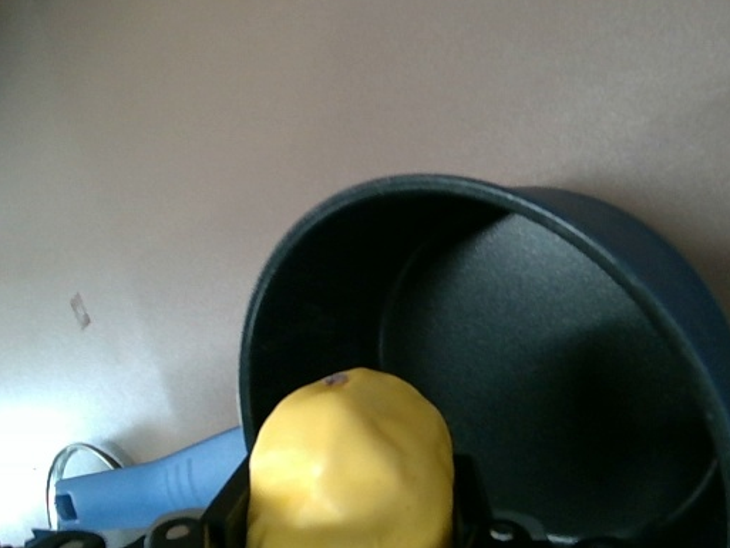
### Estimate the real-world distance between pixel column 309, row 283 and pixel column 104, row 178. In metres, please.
0.306 m.

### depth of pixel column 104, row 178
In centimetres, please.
44.2 cm.

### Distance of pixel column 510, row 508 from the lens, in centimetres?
23.6 cm.

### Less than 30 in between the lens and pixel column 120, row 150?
Yes.

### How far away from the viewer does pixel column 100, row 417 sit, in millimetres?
512 mm.

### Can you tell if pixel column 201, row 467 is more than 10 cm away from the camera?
Yes.

